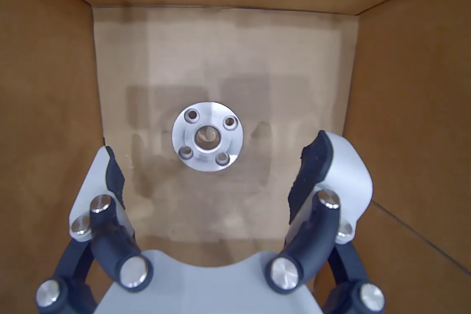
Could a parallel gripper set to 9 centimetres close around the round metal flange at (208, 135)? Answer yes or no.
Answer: Yes
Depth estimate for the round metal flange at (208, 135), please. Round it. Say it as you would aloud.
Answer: Seventeen centimetres
